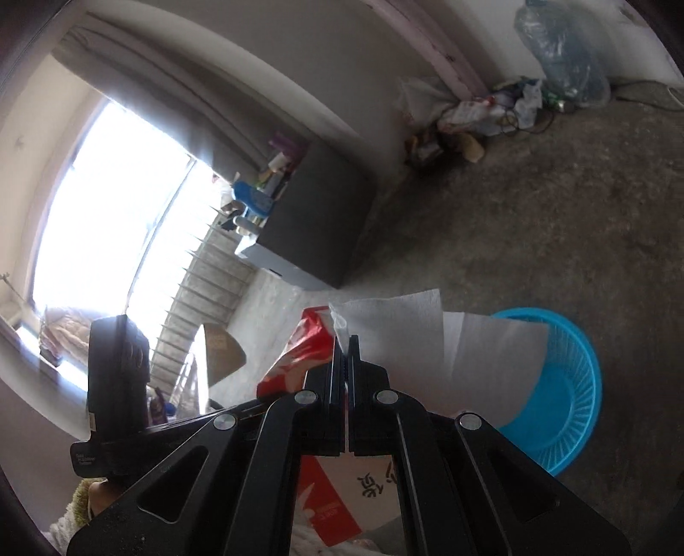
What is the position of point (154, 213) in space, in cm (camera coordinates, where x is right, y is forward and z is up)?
(-178.3, 184.8, 62.5)

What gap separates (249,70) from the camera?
818 millimetres

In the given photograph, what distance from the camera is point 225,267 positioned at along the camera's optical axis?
2.219 metres

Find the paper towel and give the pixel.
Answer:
(449, 347)

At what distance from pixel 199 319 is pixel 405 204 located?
2.133 meters

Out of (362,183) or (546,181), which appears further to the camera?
(362,183)

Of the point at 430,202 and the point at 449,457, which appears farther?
the point at 430,202

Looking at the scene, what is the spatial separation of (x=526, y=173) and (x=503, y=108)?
297 mm

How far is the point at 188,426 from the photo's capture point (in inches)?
2.38

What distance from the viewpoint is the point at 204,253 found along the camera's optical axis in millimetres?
2091

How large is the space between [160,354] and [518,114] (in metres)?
3.114

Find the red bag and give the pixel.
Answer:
(299,355)

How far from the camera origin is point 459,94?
88.8 cm

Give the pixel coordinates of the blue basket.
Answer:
[569, 402]

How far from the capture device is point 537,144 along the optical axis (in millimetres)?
617

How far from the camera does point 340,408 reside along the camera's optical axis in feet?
0.253

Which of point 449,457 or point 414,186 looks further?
point 414,186

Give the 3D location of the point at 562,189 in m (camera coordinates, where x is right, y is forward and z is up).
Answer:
(0.576, 0.505, 0.251)

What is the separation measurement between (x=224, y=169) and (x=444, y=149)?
1.039 m

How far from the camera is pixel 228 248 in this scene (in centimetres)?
218.8
